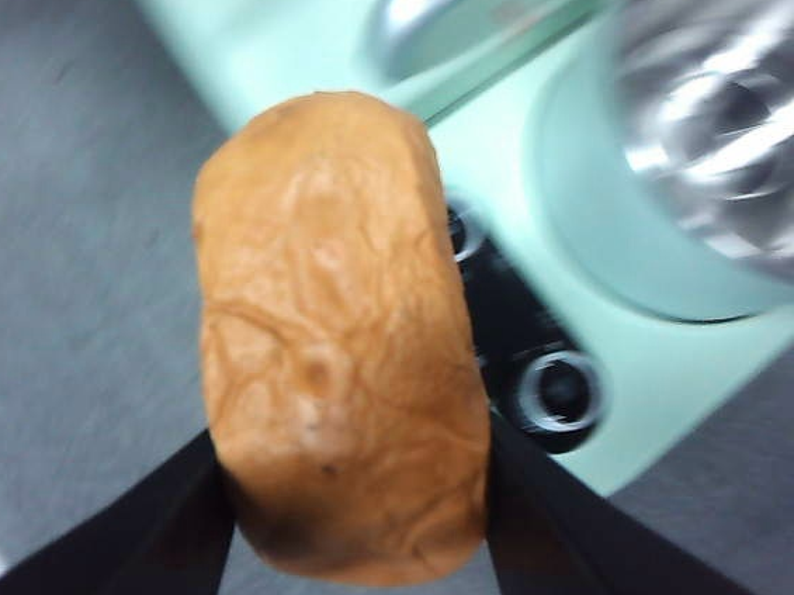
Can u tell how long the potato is 86 millimetres
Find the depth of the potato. 100 millimetres
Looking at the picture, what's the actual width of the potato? 46 millimetres
